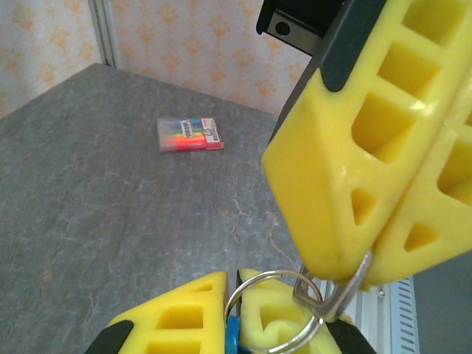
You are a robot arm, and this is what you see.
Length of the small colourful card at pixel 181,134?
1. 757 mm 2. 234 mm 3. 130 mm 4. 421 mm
3
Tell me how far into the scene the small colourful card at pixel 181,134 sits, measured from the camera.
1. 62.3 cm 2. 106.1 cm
1
